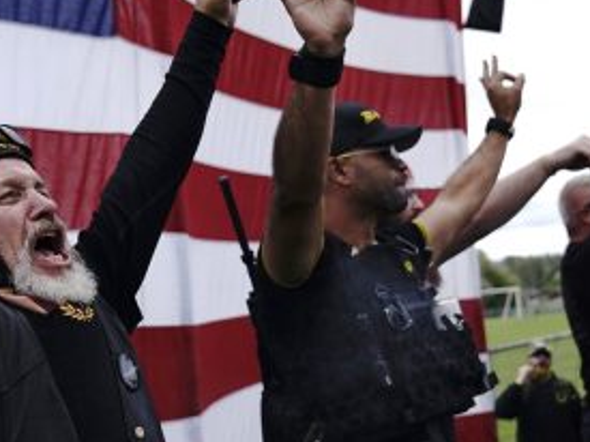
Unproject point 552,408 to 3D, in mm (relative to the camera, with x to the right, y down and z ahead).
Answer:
(2021, 1476, 7862)

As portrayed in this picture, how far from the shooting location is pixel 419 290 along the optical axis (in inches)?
106

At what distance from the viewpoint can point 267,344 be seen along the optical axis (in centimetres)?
250

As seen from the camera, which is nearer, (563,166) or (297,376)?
(297,376)

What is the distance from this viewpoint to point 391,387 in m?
2.43

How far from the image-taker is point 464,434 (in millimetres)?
5088

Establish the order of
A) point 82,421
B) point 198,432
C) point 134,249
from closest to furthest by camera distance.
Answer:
1. point 82,421
2. point 134,249
3. point 198,432

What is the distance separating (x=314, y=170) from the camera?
2204mm

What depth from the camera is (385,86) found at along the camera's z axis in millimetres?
5081

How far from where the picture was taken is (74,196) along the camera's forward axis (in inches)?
124

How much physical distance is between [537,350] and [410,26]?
13.7 feet

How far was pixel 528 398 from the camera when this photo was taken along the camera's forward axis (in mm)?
8071

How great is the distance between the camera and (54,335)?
5.81 ft

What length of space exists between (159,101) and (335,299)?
651 millimetres

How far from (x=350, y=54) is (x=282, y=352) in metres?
2.64

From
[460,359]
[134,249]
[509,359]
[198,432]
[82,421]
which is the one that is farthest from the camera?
[509,359]

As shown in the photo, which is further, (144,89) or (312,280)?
(144,89)

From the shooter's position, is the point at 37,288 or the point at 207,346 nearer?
the point at 37,288

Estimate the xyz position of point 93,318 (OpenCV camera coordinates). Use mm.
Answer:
(-381, 184, 1873)

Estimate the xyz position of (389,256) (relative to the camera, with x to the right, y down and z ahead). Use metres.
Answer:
(0.26, 0.10, 2.74)

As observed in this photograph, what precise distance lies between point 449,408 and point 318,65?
96cm

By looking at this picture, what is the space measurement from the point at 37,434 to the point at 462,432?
3.80 metres

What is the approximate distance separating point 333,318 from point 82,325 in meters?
0.80
